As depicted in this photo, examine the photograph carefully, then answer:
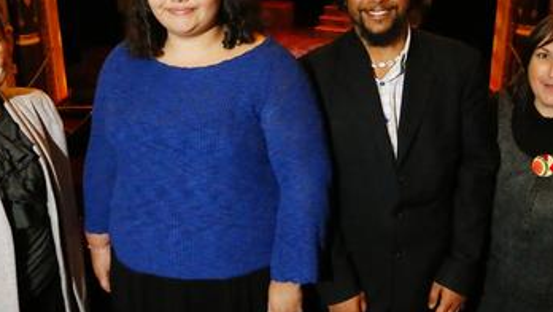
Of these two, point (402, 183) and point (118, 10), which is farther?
point (118, 10)

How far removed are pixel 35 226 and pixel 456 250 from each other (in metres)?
0.97

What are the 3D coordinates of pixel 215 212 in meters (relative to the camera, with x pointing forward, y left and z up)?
(1.28, 0.12, -0.11)

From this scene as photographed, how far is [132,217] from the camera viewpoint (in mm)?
1336

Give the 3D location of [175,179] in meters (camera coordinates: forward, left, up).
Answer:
(1.27, 0.20, -0.05)

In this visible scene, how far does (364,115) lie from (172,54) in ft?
1.43

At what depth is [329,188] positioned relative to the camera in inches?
50.3

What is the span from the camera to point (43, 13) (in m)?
7.29

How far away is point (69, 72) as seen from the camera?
859 centimetres

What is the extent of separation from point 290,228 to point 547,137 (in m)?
0.58

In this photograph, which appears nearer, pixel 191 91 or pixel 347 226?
pixel 191 91

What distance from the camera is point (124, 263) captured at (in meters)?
1.41

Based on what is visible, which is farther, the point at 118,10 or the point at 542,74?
the point at 118,10

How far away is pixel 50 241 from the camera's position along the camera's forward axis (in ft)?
4.81

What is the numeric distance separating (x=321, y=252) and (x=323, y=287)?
18 centimetres

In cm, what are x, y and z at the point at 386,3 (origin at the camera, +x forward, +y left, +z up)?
(135, -24, 33)

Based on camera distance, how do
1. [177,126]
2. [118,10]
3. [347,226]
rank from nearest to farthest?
1. [177,126]
2. [347,226]
3. [118,10]

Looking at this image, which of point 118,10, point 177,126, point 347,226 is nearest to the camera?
point 177,126

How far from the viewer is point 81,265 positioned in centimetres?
157

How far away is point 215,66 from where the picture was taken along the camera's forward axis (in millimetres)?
1230

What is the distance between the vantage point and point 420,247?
1464 mm

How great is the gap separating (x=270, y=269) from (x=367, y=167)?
307 mm

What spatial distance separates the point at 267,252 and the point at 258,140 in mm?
257
